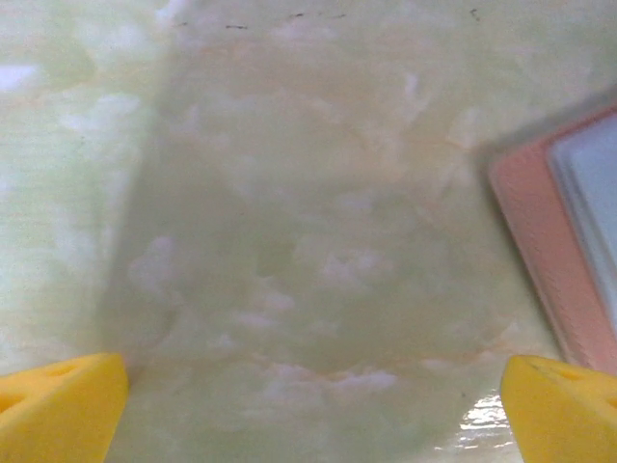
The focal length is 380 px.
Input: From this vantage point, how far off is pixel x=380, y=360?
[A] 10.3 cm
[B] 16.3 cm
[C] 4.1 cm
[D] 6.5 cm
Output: [A] 10.3 cm
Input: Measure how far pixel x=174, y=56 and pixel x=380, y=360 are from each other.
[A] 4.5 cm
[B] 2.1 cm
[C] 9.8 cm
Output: [C] 9.8 cm
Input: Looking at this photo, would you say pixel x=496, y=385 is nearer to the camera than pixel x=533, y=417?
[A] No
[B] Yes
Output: [A] No
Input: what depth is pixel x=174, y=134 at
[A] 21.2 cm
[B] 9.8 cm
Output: [B] 9.8 cm
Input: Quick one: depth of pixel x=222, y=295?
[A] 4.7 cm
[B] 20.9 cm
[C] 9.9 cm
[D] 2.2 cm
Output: [C] 9.9 cm
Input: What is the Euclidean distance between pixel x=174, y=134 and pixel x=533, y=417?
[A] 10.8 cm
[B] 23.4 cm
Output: [A] 10.8 cm
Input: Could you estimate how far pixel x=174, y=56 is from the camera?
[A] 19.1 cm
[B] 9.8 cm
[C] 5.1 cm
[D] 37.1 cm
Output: [B] 9.8 cm
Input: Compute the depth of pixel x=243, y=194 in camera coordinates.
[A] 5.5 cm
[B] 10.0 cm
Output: [B] 10.0 cm
